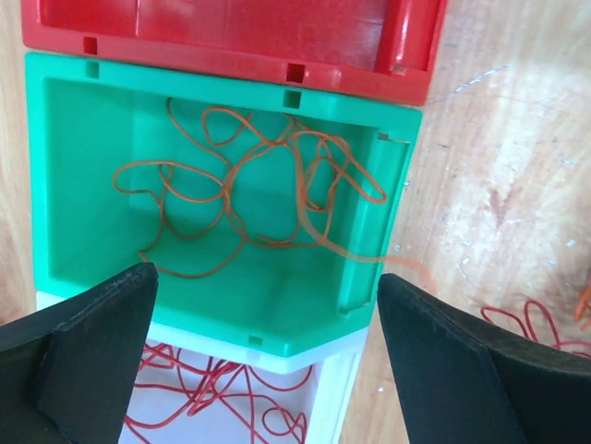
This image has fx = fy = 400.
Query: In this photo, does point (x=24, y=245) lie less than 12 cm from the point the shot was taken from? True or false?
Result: False.
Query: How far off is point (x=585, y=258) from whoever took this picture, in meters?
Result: About 0.234 m from the camera.
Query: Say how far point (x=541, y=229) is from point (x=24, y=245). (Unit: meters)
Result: Close to 0.354 m.
